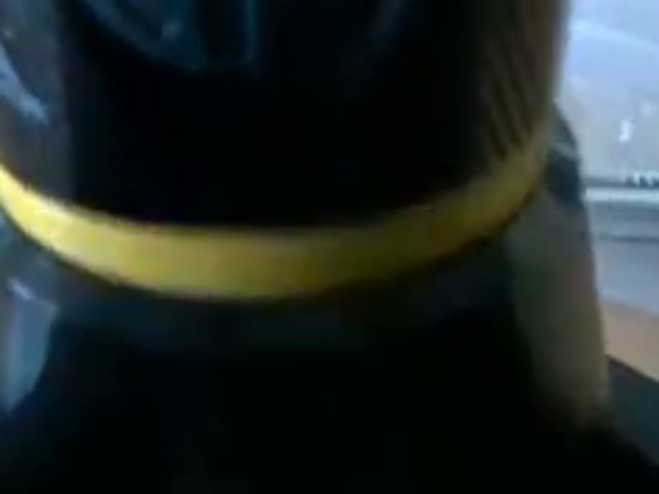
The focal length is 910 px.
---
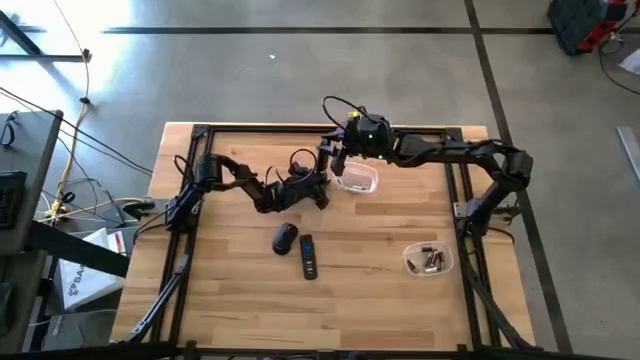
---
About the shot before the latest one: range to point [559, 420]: 2.7 inches.
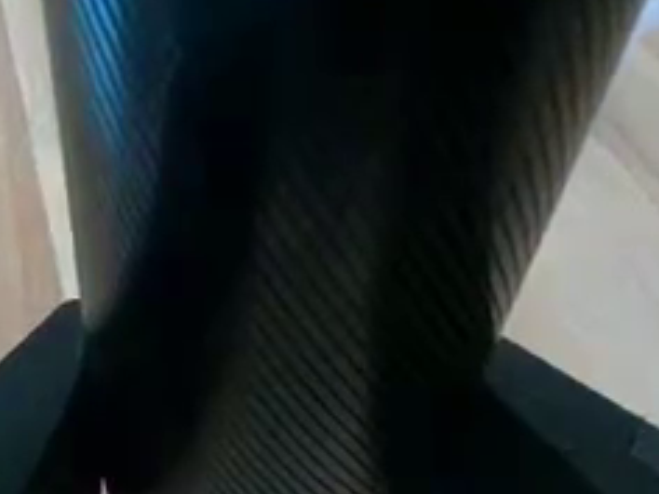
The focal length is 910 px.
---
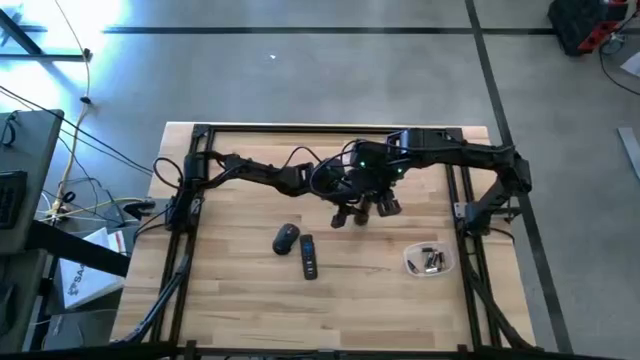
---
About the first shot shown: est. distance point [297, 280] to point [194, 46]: 0.6 inches.
